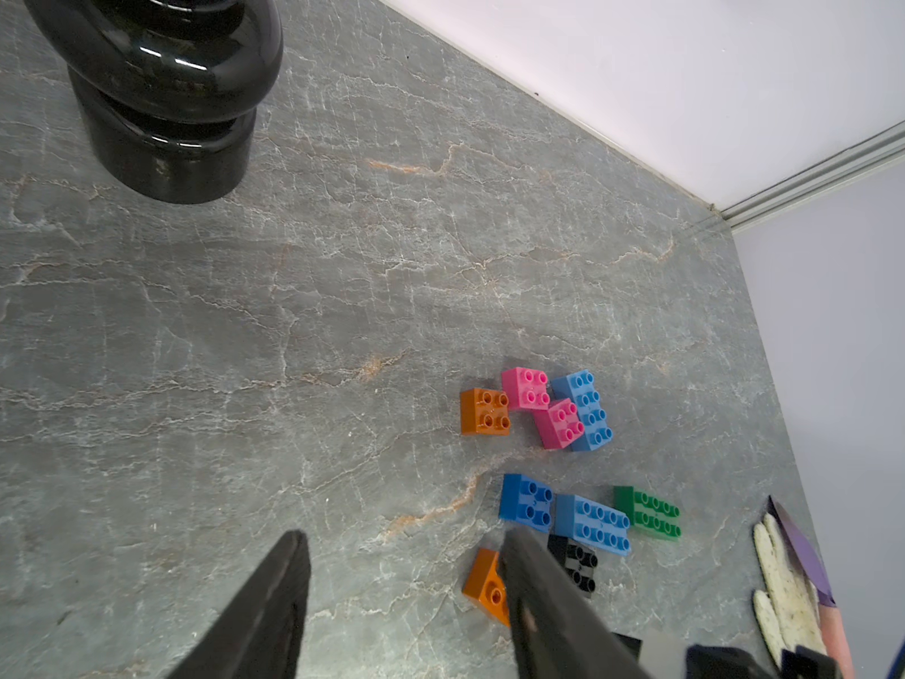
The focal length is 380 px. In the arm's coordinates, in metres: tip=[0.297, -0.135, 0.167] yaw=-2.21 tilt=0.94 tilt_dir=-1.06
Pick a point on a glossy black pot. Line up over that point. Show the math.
Glossy black pot: at (163, 94)
Where the gripper would land: (270, 516)
Offset right in the picture ≈ -0.083 m
Offset up in the picture ≈ 0.169 m
Picture right, in the arm's axes = (cos(yaw), sin(yaw)) = (cos(-2.21), sin(-2.21)) = (-0.597, -0.803)
Picture up, in the arm's axes = (-sin(yaw), cos(yaw)) = (0.803, -0.597)
Move = offset right × picture right + offset up × picture up = -0.083 × (-0.597, -0.803) + 0.169 × (0.803, -0.597) = (0.185, -0.034) m
New position = tip + move = (0.297, -0.135) + (0.185, -0.034) = (0.482, -0.169) m
Distance to move = √(0.185² + (-0.034)²) = 0.188 m
Lined up before the move (within 0.02 m)? 0.188 ≥ 0.02, so no
